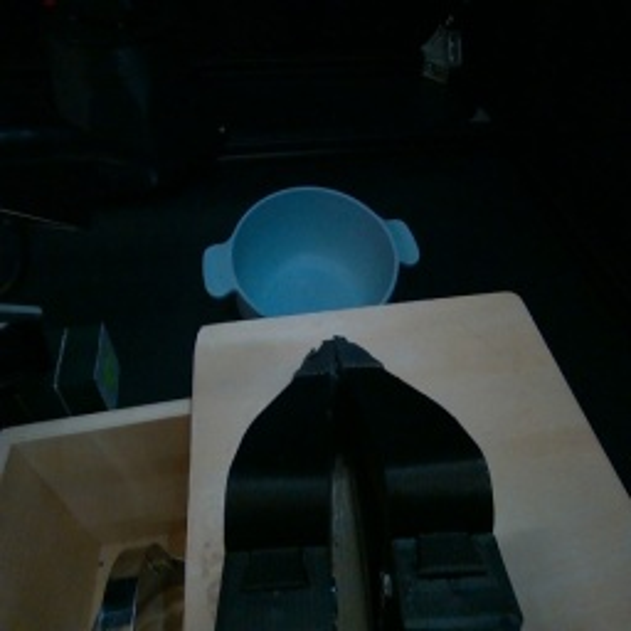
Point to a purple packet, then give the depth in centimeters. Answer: I can't answer that: there isn't a purple packet in the photo.
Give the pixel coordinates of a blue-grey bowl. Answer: 301,252
